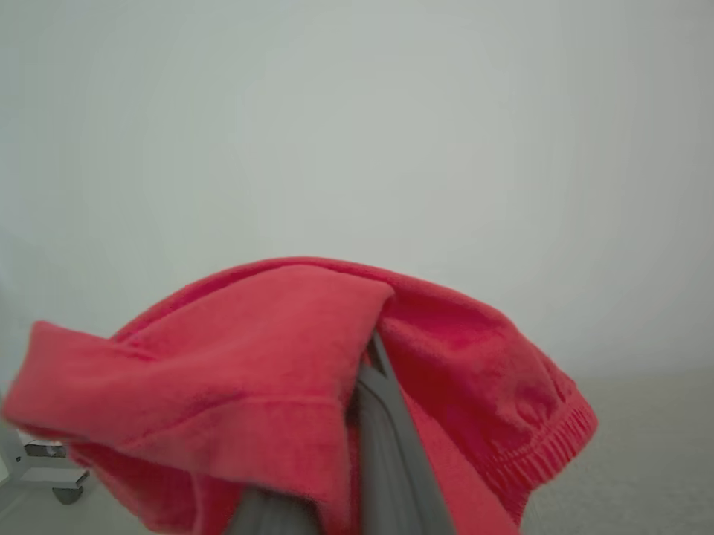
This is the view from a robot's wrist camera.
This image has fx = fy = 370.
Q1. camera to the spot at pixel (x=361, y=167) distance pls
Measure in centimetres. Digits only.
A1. 66.8

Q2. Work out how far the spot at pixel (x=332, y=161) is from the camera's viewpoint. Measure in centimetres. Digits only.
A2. 67.2

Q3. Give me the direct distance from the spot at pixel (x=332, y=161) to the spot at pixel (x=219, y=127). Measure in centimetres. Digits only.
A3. 21.9

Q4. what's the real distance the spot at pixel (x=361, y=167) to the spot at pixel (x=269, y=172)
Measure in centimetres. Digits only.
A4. 17.3

